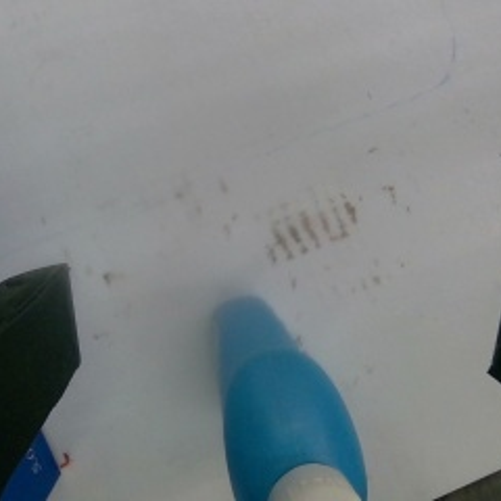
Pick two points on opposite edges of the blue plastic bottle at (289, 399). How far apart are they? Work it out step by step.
Actual size ≈ 4.8 cm
Opposite edges: (224, 405), (338, 396)
Apparent size = √((338 - 224)² + (405 - 396)²) = 114 px
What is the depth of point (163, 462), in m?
0.33
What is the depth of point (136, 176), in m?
0.31
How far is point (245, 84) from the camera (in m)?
0.32
